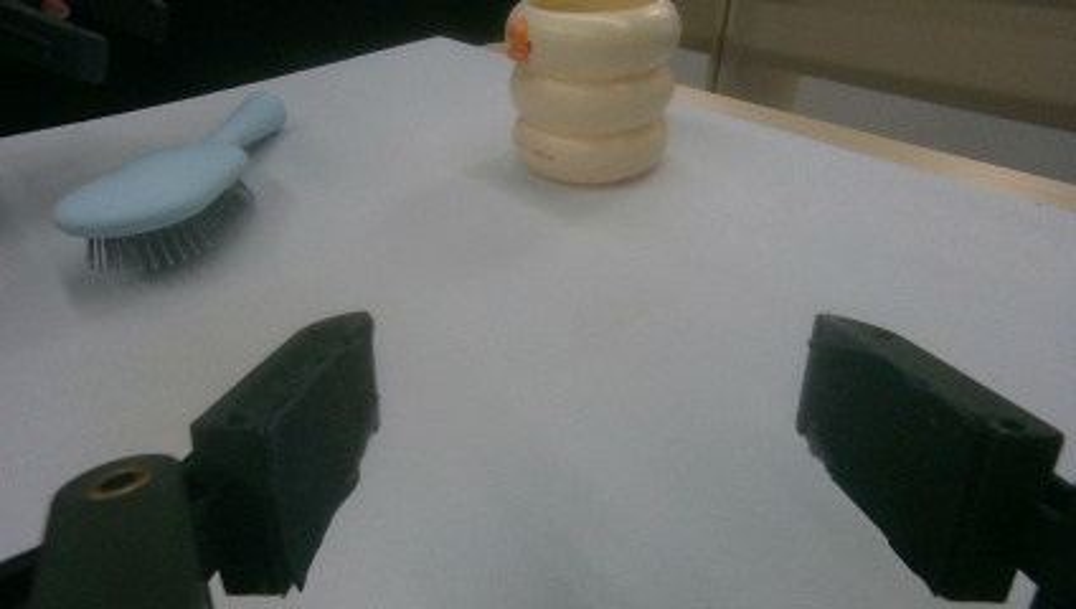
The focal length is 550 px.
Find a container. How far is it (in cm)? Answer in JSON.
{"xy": [590, 95], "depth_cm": 31.4}
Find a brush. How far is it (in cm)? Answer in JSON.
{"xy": [158, 191], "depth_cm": 28.7}
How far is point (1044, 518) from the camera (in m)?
0.07
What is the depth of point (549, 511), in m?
0.18
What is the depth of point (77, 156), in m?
0.40
